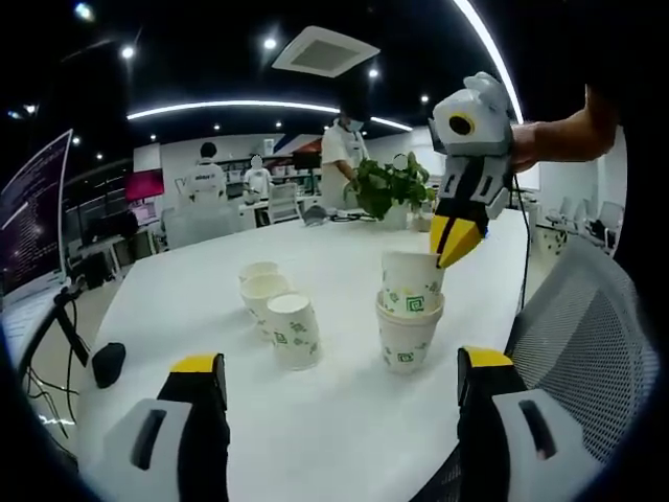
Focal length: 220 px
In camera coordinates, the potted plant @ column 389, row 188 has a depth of 82.1 cm.
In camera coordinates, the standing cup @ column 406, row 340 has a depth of 19.8 cm.
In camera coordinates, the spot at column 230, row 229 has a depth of 108.5 cm.
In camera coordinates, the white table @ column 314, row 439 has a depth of 15.1 cm.
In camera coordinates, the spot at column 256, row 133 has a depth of 496.0 cm.
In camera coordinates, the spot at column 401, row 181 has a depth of 81.4 cm.
